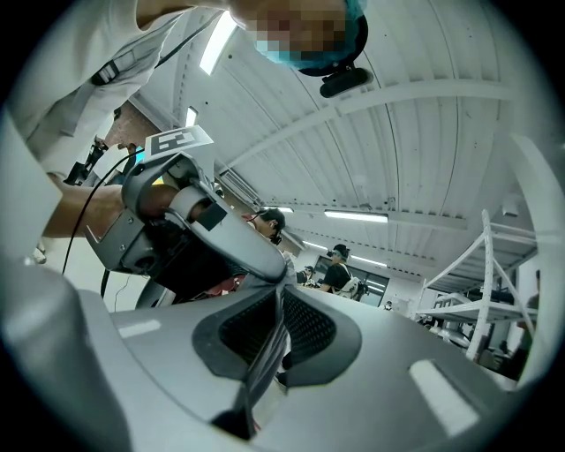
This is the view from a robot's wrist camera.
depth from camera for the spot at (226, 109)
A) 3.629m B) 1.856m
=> B
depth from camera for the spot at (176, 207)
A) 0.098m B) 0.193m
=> A
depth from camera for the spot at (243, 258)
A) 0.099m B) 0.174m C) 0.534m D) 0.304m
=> A
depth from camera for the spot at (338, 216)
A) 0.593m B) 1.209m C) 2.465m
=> C
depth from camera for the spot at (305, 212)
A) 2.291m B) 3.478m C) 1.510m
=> B
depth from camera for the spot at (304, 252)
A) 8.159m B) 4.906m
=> B
